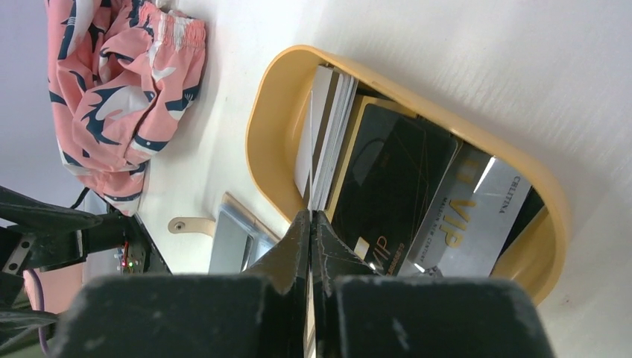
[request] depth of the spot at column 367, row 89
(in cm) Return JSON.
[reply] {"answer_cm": 18.3}
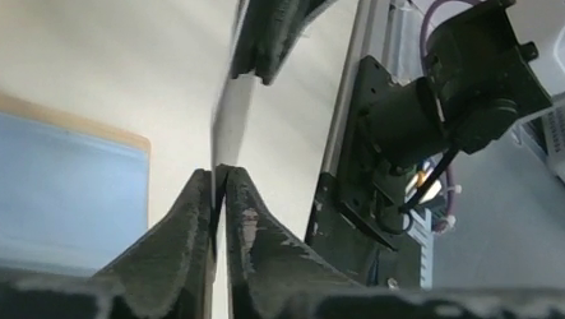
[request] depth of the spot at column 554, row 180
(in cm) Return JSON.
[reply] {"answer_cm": 80.4}
